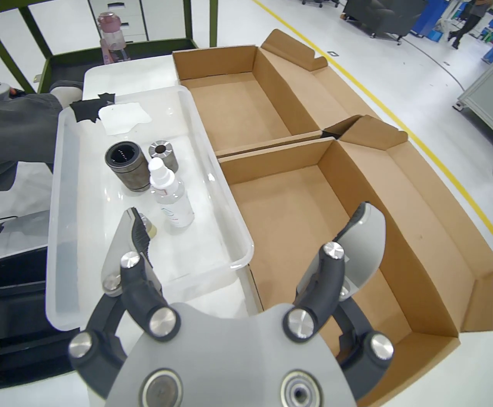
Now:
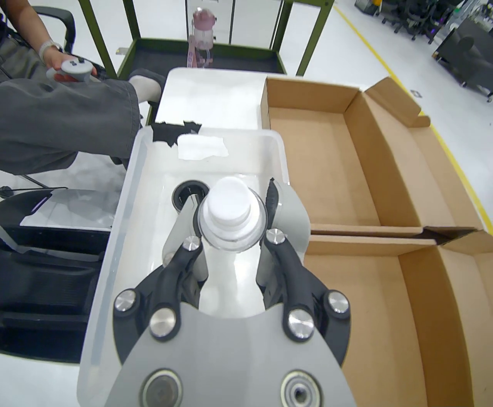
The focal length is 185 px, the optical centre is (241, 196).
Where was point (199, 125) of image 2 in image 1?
[113, 95]
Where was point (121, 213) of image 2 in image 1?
[59, 174]
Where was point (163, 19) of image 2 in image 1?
[74, 37]
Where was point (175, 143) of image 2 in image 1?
[97, 118]
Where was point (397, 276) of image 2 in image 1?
[320, 178]
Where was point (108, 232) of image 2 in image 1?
[69, 242]
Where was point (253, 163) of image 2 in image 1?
[177, 124]
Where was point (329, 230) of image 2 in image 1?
[246, 149]
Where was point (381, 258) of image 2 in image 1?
[304, 169]
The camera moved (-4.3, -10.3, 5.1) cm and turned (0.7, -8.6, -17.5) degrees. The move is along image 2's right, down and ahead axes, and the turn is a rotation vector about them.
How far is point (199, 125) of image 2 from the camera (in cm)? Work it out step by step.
Same point in image 1: (113, 95)
Lens distortion: too large to triangulate
Estimated depth ≈ 24.6 cm
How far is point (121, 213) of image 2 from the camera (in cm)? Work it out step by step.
Same point in image 1: (59, 174)
Lens distortion: too large to triangulate
Estimated depth ≈ 19.3 cm
